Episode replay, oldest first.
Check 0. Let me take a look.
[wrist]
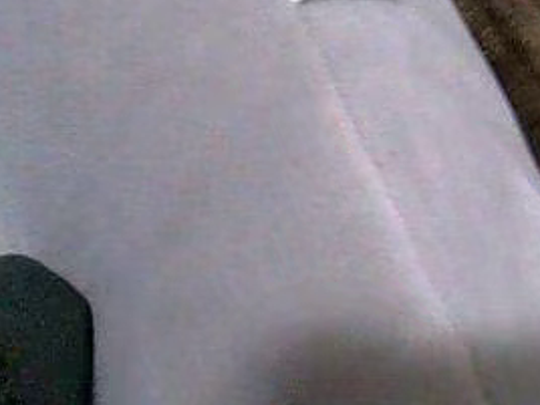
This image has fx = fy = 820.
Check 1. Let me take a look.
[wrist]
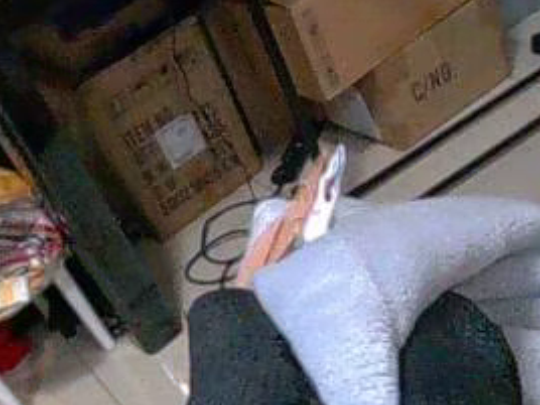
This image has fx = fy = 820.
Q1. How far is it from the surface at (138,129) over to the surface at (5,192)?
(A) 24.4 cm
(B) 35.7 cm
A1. (B)

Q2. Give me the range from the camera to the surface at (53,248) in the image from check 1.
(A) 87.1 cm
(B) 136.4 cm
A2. (B)

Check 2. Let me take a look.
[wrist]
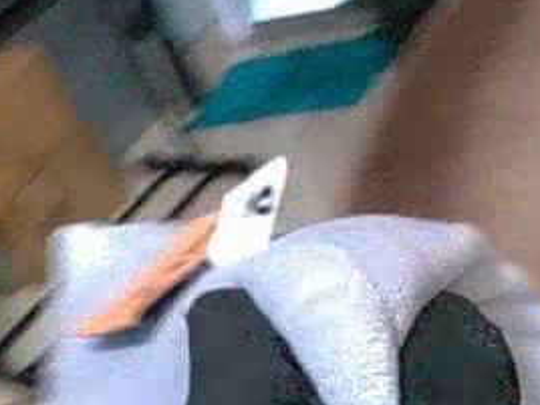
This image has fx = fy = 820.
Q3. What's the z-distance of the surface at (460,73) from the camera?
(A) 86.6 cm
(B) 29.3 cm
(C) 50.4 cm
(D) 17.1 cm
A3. (C)

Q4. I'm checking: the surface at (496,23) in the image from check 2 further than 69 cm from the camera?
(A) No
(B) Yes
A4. (A)

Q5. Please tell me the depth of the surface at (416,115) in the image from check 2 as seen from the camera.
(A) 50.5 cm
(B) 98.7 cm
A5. (A)

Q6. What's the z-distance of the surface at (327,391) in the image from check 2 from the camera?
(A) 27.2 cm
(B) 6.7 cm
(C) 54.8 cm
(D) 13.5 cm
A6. (B)

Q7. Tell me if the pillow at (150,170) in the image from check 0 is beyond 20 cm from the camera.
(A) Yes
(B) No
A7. (B)

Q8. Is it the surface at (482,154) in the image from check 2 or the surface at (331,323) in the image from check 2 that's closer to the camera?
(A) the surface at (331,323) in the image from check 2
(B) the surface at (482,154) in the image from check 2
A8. (A)

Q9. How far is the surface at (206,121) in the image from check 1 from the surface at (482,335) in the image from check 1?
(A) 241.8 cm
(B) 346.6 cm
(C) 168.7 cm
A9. (C)

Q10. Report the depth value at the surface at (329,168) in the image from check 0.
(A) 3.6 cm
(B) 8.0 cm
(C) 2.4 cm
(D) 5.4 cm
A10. (B)

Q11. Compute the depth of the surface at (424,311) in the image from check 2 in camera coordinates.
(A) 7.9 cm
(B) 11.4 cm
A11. (A)

